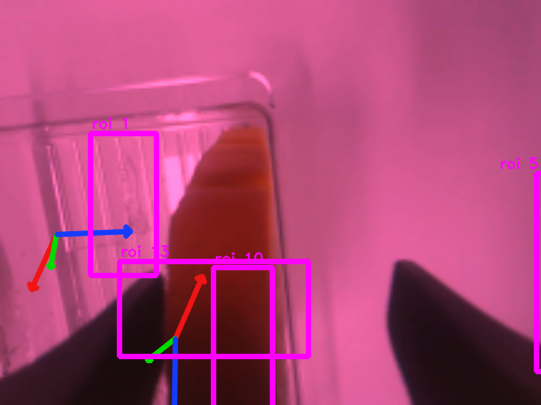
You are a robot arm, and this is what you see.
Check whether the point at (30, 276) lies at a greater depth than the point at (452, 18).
yep
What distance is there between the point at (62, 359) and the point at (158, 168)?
about 0.164 metres
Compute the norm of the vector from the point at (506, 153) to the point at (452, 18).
about 0.062 metres
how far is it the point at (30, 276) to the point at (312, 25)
about 0.186 metres
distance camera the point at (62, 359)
about 0.090 metres
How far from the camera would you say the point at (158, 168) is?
about 0.247 metres
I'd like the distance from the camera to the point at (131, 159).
about 0.246 metres
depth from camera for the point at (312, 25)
about 0.228 metres
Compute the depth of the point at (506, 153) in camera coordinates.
about 0.226 metres
